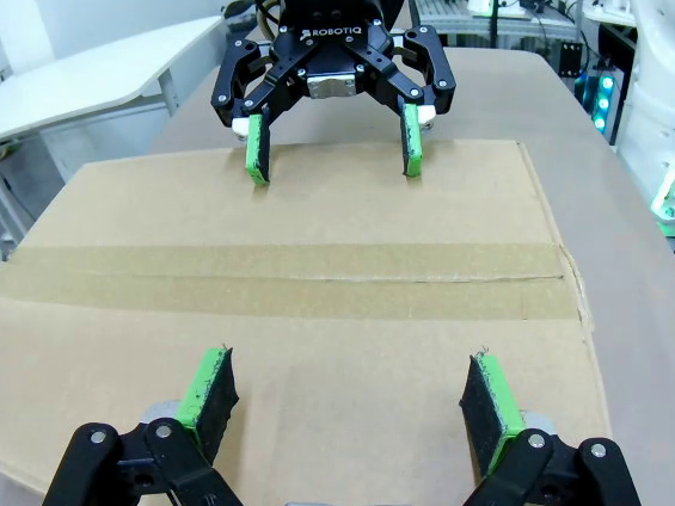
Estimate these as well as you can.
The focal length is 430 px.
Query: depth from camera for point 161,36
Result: Estimated at 106.5 cm.
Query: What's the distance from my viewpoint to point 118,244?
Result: Point 118,244 sits about 23.9 cm away.
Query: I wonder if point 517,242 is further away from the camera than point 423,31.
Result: Nope
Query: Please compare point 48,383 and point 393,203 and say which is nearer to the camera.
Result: That's point 48,383.
